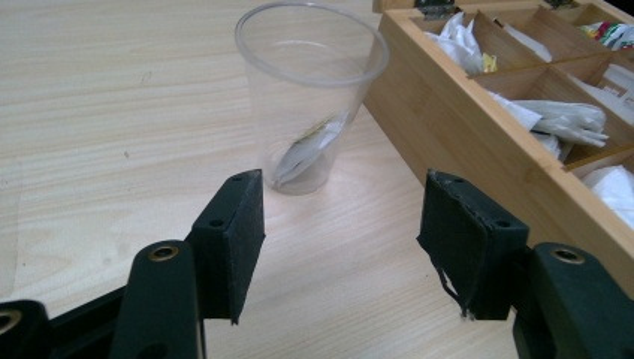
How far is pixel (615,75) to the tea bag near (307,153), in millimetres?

228

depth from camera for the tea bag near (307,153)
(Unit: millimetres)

173

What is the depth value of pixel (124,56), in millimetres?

272

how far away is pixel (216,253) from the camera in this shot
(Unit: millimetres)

71

